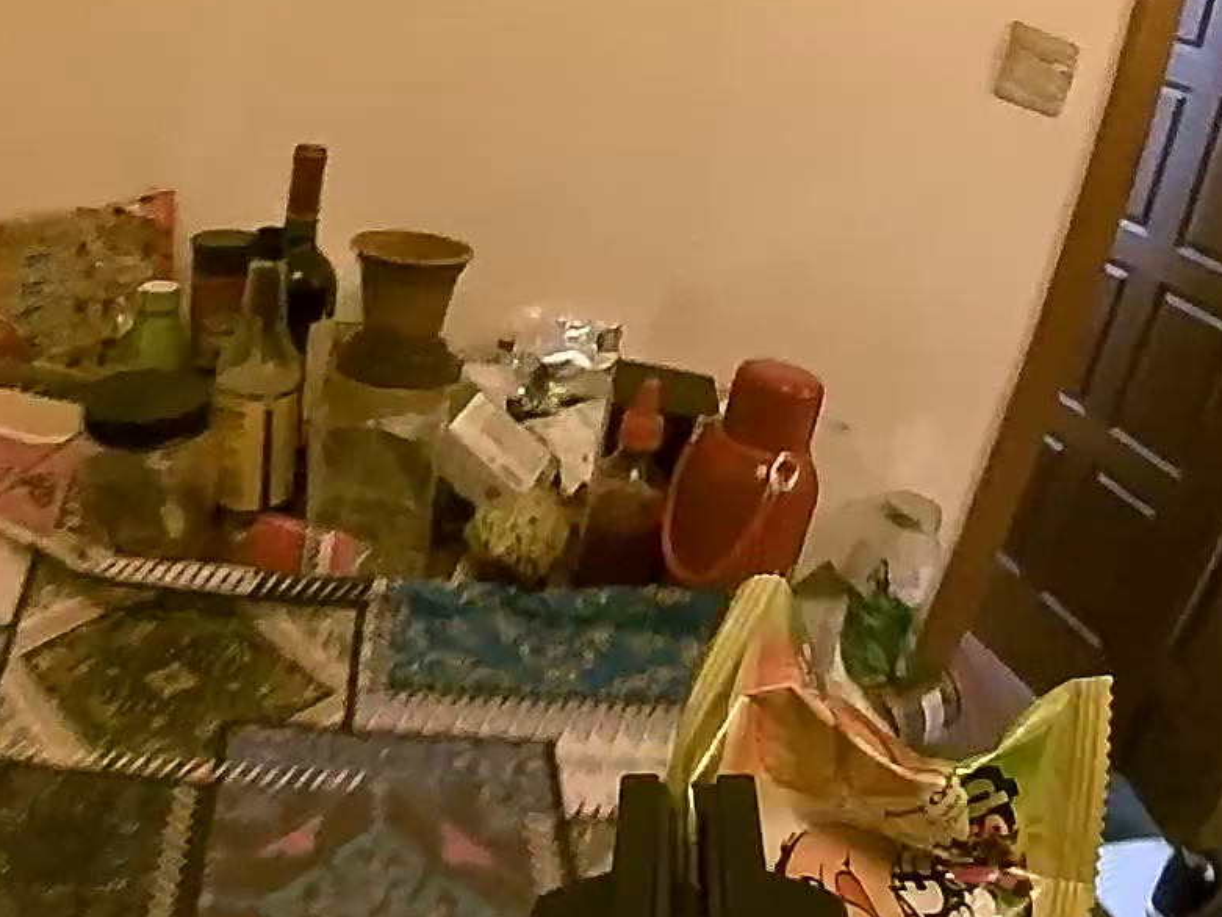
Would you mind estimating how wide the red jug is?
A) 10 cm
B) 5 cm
A) 10 cm
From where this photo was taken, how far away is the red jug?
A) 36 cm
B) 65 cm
B) 65 cm
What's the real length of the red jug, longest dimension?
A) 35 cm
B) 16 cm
B) 16 cm
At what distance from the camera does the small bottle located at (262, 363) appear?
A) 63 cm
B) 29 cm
A) 63 cm
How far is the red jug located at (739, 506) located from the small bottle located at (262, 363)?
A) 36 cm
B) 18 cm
A) 36 cm
